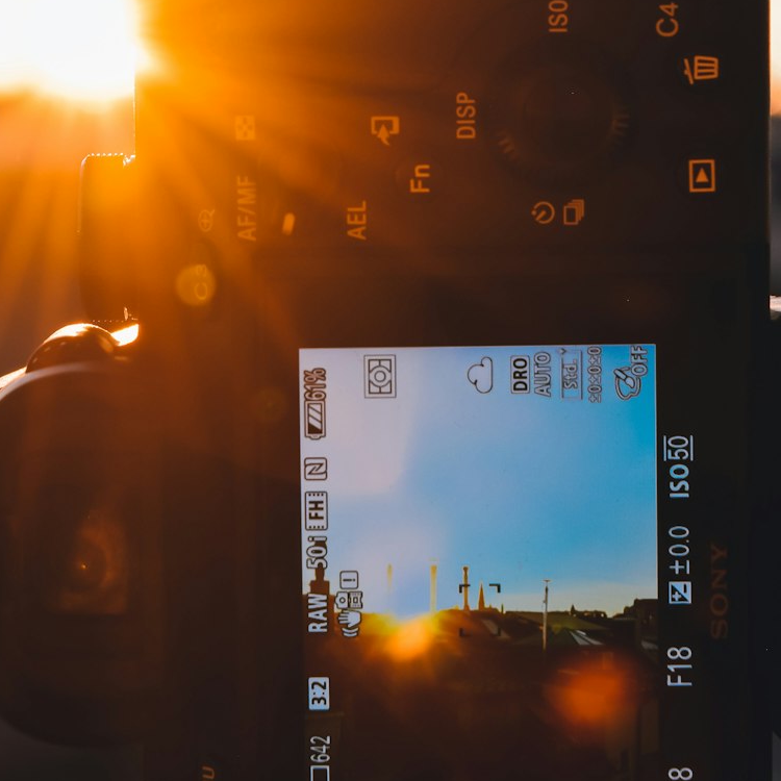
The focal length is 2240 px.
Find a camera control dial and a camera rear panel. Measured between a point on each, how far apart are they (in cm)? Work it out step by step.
Camera control dial: at (559, 114), depth: about 26.3 cm
Camera rear panel: at (452, 405), depth: about 26.3 cm
Difference across the image: about 3.6 cm
Depth difference = 26.3 - 26.3 = 0.0 cm
Total distance = sqrt(difference across the image^2 + depth difference^2) = sqrt(3.6^2 + 0.0^2) = 3.6 cm
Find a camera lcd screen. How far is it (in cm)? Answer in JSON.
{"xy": [481, 605], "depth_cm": 26.3}
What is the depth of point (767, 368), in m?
0.266
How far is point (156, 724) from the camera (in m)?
0.271
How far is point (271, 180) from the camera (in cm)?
26.5
